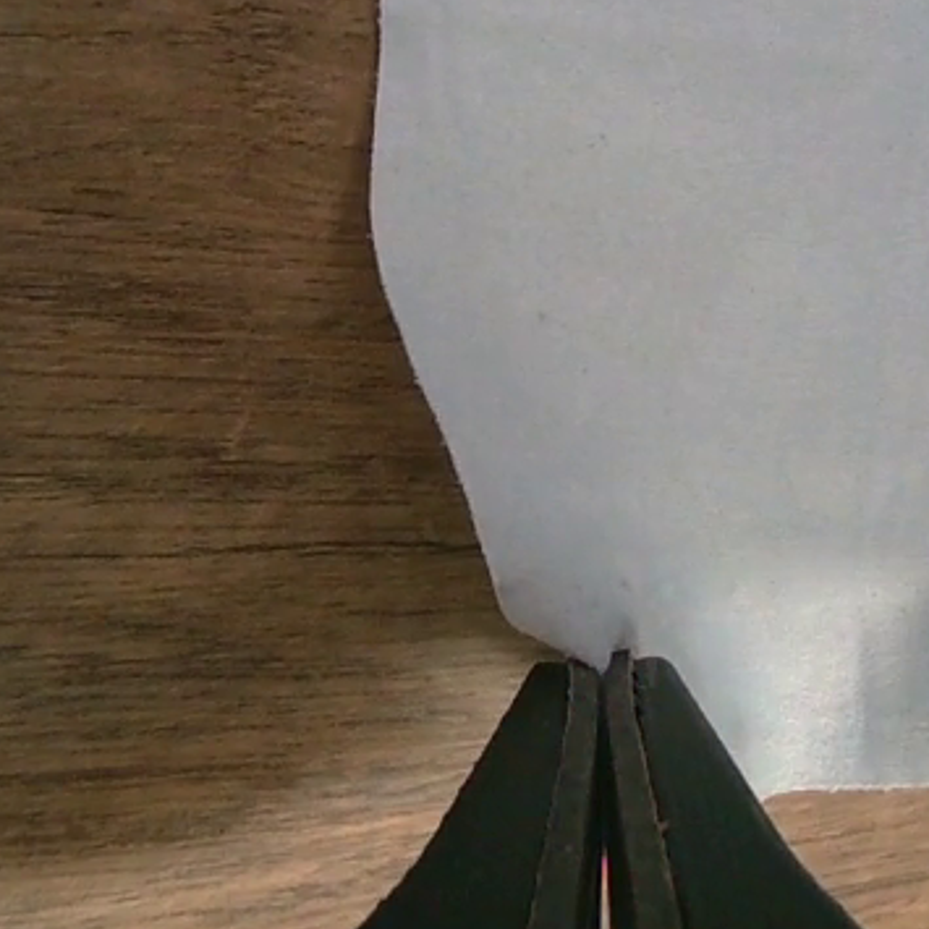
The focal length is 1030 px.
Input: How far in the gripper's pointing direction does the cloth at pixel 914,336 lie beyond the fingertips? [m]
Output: About 0.040 meters, forward only.
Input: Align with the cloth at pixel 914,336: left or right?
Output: That's right.
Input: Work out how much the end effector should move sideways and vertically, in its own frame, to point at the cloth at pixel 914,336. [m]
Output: Go 0.037 meters to the right and 0.021 meters up.
